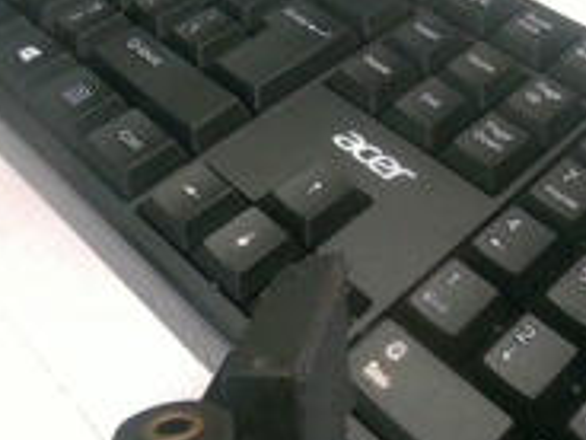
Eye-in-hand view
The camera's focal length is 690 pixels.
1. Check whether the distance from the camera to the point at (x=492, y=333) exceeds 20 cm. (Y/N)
N
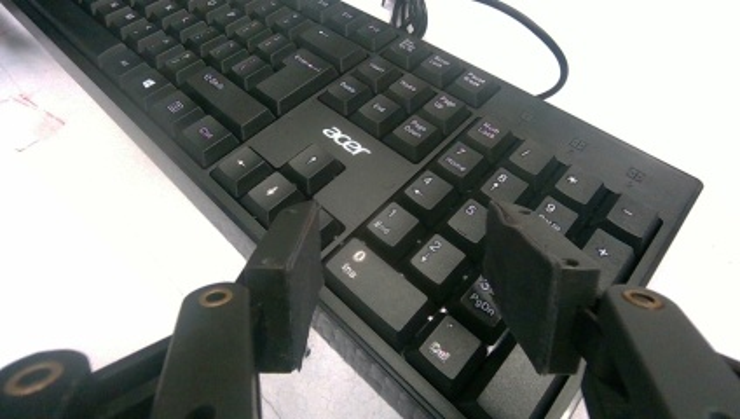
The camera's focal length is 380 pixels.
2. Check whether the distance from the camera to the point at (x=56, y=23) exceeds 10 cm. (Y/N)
Y
